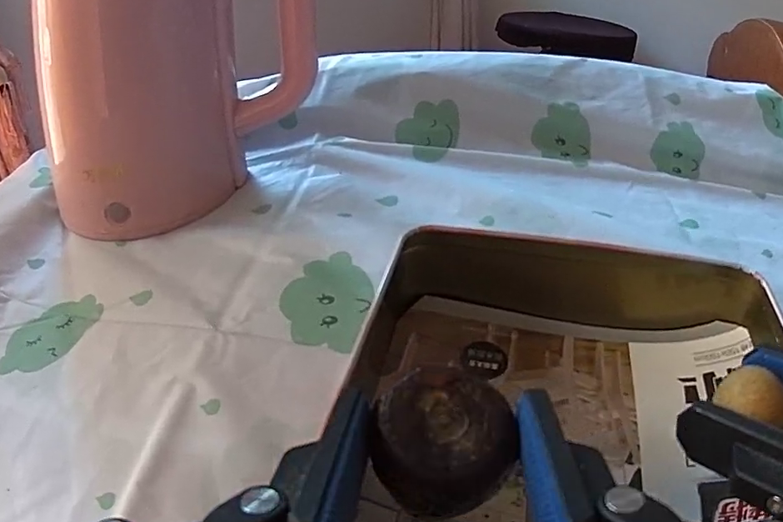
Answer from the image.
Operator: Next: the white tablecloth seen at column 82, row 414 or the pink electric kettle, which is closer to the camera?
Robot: Going with the white tablecloth.
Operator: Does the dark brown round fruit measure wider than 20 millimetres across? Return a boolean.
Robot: True
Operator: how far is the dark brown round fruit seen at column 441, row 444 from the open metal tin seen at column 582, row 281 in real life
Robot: Approximately 113 millimetres.
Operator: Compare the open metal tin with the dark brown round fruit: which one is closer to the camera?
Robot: The closer one is the dark brown round fruit.
